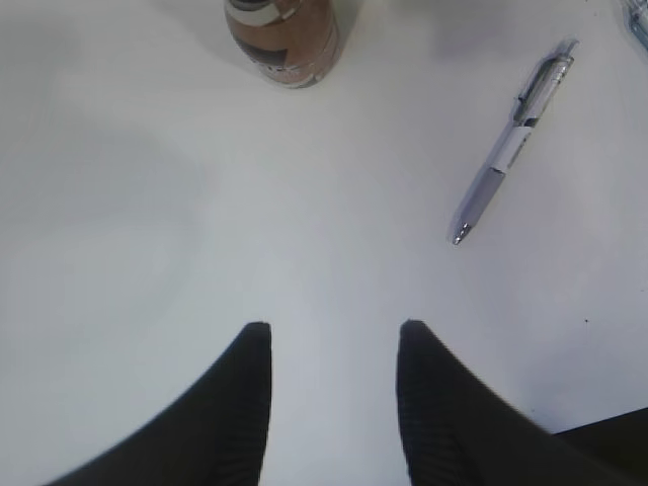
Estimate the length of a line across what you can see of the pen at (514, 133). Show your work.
Physical span ≈ 14.2 cm
Endpoints: (453, 238), (565, 48)
Span in pixels = √((565 − 453)² + (238 − 48)²) = 221 px
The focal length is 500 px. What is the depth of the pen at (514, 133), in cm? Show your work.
Distance = focal length × physical span / span in pixels = 500 × 14.2 / 221 = 32.1 cm
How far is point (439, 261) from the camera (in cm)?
34.4
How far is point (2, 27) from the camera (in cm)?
36.2
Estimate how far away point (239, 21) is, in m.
0.243
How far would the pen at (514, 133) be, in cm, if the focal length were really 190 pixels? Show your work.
Distance = focal length × physical span / span in pixels = 190 × 14.2 / 221 = 12.2 cm
